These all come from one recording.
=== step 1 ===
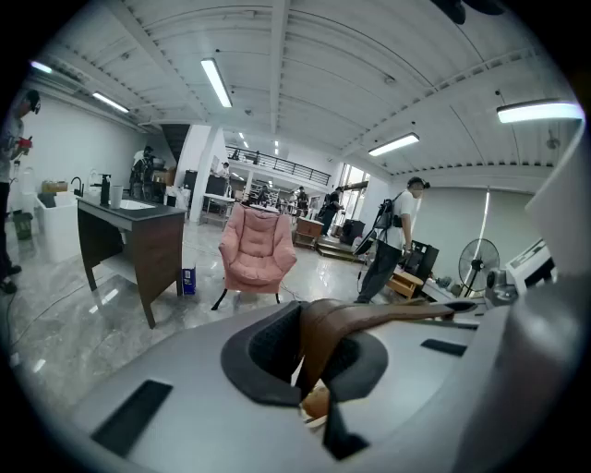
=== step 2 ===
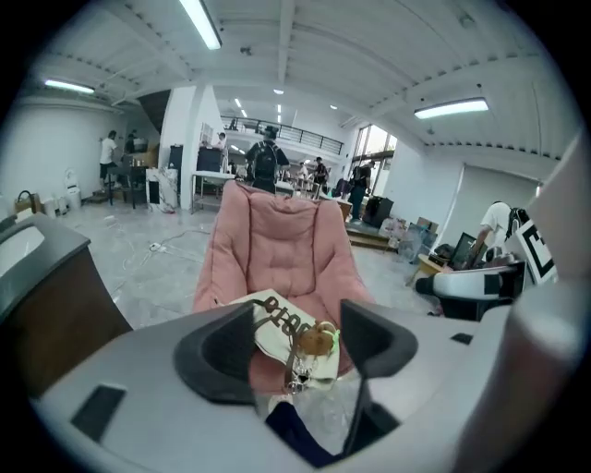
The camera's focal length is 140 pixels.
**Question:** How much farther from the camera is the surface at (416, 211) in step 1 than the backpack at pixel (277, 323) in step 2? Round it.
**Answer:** 8 ft

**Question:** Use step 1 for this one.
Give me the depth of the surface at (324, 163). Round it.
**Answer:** 17 ft

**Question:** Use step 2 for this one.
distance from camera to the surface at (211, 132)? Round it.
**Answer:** 10 ft

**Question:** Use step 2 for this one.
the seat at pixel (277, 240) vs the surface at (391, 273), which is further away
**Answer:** the surface at (391, 273)

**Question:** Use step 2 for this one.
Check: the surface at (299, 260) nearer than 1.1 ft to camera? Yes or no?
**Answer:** no

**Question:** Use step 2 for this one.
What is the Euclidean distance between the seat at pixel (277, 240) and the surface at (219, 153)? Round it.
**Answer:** 9 ft

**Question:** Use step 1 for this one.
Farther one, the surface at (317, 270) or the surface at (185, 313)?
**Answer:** the surface at (317, 270)

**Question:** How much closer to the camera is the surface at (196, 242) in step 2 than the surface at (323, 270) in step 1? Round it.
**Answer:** 3 ft

